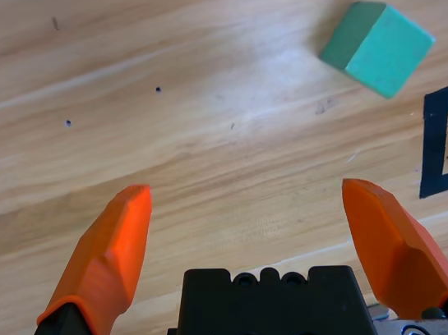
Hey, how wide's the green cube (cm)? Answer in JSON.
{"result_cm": 5.6}

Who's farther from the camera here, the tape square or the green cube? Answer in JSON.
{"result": "tape square"}

